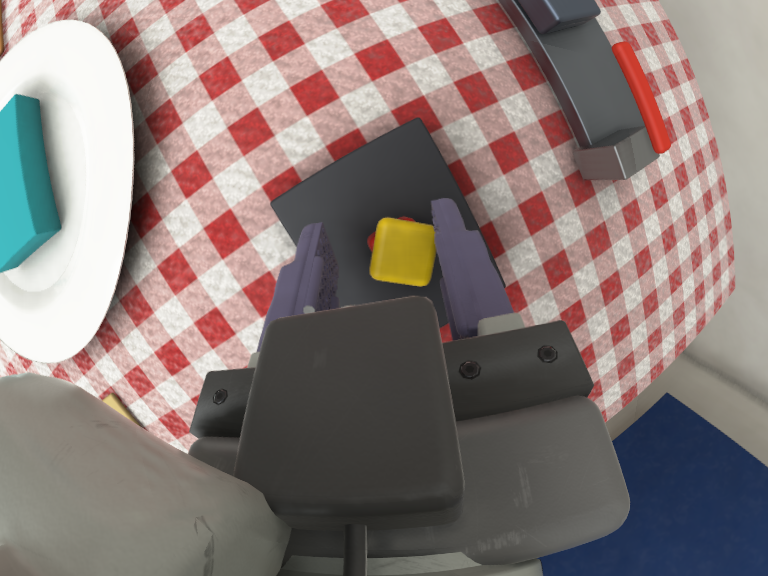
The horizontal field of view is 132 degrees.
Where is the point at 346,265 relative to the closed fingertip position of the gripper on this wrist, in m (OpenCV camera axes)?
(-0.021, 0.012, 0.034)

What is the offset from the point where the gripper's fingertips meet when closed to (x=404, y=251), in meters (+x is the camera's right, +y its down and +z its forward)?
(0.011, 0.007, 0.006)

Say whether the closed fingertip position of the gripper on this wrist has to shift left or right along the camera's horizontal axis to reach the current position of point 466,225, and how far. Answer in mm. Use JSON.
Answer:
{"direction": "right", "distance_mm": 50}

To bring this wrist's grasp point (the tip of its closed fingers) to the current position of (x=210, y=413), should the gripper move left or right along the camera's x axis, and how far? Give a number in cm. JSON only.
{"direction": "left", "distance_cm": 4.2}

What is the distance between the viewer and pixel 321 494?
3.5cm

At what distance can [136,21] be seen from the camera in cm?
15.1

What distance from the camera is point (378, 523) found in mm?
38

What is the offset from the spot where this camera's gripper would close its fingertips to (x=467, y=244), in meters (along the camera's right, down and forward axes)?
(0.030, 0.010, -0.042)

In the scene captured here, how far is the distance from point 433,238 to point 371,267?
3.4 cm

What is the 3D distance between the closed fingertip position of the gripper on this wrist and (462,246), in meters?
0.05

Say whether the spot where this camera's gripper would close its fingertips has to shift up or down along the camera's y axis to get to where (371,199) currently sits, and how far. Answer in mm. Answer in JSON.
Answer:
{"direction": "up", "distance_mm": 25}

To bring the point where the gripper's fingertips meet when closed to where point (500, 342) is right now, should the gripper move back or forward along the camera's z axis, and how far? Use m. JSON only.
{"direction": "back", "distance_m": 0.085}

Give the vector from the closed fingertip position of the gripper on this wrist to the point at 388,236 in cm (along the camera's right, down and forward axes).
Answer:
(0.3, 0.0, 0.3)

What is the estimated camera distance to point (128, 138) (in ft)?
0.53

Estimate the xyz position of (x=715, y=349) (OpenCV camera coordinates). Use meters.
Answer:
(1.344, 0.249, 0.859)

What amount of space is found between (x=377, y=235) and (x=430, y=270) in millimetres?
32

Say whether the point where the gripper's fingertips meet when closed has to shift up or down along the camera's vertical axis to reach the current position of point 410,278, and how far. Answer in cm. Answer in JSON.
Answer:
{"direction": "down", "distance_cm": 2.0}

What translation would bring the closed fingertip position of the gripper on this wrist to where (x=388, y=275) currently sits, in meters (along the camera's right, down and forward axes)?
(0.003, 0.019, 0.008)

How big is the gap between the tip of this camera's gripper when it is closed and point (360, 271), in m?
0.04

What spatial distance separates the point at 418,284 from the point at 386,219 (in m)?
0.04
